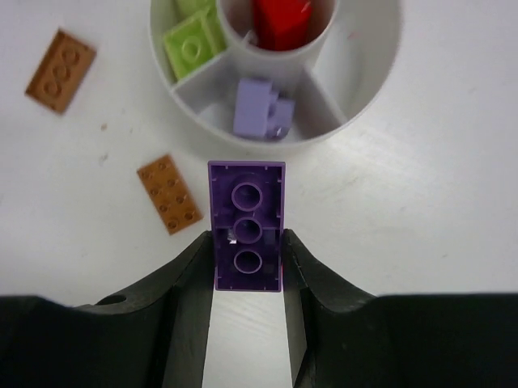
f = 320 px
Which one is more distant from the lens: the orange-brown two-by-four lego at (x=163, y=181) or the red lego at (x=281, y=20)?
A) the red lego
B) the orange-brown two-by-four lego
B)
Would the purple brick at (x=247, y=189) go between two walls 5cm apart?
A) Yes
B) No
A)
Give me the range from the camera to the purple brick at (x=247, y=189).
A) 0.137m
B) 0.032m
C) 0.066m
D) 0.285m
A)
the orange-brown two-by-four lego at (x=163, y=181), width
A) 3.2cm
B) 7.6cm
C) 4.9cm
A)
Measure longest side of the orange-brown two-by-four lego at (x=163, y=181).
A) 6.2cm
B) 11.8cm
A)
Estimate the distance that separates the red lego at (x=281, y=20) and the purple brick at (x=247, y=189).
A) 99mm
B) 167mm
A)
